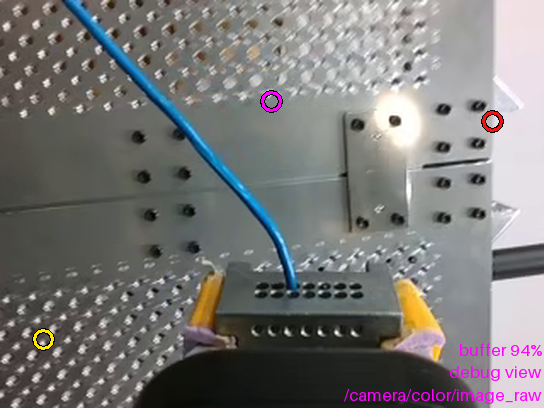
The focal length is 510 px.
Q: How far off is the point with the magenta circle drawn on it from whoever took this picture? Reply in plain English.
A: About 15.7 inches from the camera.
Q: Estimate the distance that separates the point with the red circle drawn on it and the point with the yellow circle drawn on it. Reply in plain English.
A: My estimate is 16.0 inches.
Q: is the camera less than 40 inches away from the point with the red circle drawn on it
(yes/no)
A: Yes.
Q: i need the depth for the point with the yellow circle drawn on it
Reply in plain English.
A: The depth is 16.7 inches.
